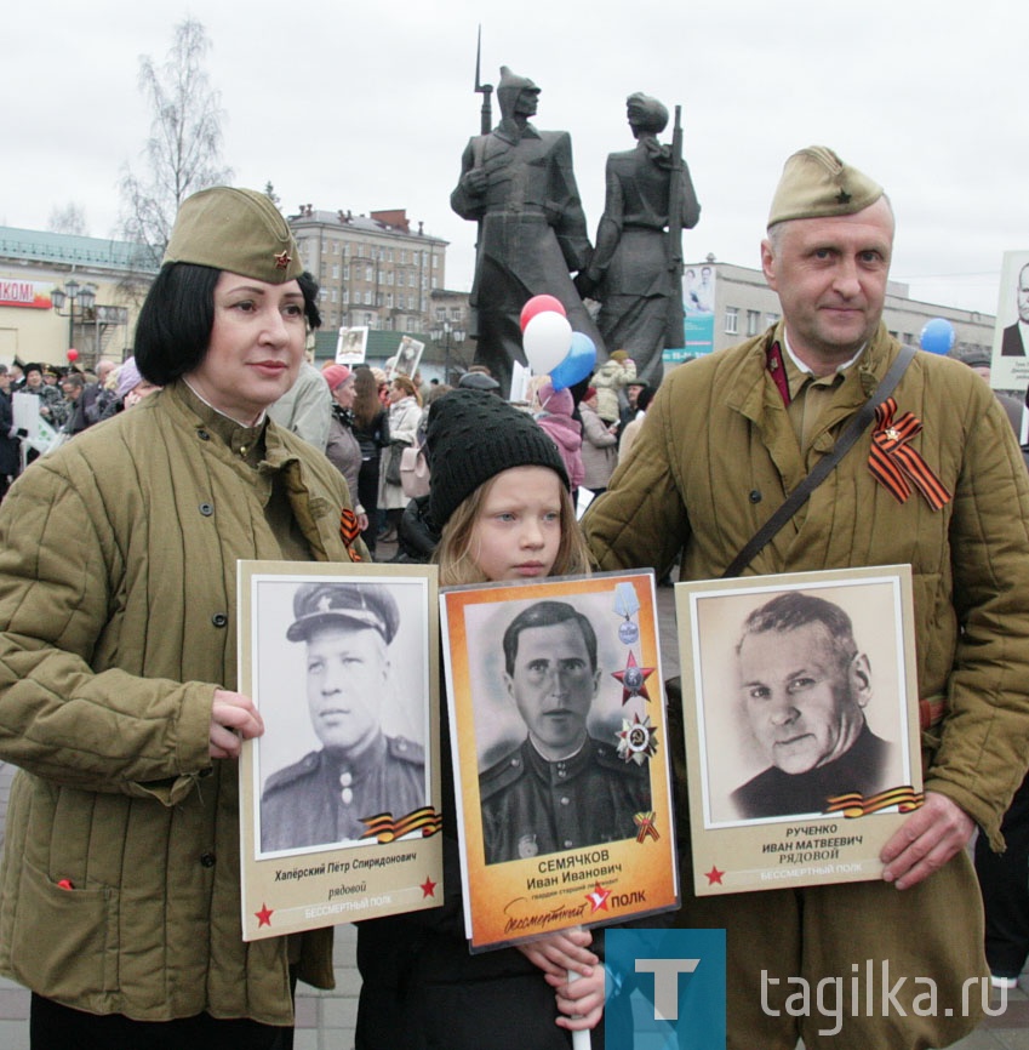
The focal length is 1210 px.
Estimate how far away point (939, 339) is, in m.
9.039
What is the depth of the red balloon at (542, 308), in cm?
980.5
